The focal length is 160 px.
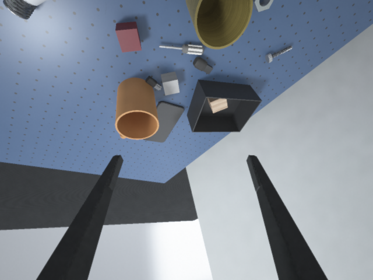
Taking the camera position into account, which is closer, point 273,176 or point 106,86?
point 106,86

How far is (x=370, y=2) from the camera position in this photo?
1.073 feet

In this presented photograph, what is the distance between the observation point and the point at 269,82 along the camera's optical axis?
0.435 metres

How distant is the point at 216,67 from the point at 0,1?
1.153 feet

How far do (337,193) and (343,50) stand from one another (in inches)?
18.60

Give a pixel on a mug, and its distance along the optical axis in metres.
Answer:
(134, 101), 0.298 metres

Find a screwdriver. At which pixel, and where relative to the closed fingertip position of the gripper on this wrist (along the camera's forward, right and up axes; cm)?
(187, 48), offset (16.4, 0.4, 18.7)

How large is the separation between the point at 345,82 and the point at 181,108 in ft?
1.766

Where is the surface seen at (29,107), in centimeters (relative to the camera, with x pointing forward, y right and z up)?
(34.6, -33.3, 6.9)

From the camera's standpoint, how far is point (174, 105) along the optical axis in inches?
16.43

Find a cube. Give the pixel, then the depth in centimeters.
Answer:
(128, 36), 25.7 centimeters

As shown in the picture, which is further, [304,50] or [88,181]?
[88,181]

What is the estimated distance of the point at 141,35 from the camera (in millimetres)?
287

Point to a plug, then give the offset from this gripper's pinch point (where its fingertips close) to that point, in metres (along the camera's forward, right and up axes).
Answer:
(153, 82), offset (0.207, -0.069, 0.137)

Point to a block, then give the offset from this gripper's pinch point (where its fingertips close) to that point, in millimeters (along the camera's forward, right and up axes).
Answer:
(217,104), offset (254, 77, 102)

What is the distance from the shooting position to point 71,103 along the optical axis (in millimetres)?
360

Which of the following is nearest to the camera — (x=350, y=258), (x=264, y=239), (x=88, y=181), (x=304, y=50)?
(x=304, y=50)

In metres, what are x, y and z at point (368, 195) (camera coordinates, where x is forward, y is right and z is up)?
(0.423, 0.471, -0.144)

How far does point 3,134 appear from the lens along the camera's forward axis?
0.383 m

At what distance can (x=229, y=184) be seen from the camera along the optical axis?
73.6 cm

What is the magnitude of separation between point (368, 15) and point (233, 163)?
573mm

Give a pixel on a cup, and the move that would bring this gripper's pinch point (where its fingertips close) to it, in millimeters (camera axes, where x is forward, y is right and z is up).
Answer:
(219, 20), offset (109, 53, 199)

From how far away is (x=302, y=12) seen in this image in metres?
0.315
